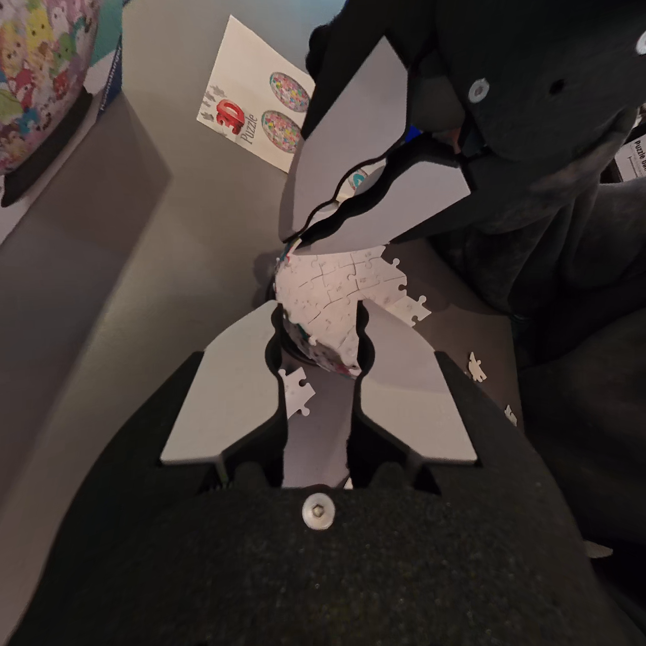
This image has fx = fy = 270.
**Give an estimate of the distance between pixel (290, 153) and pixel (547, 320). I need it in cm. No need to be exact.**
About 45 cm.

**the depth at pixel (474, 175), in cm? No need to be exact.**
The camera is 11 cm from pixel (474, 175).

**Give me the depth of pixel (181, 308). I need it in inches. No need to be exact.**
Roughly 7 in.

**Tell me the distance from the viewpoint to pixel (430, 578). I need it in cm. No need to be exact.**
4 cm, roughly.

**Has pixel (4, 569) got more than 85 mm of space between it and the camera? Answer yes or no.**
Yes.

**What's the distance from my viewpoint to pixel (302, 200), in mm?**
Its depth is about 127 mm.

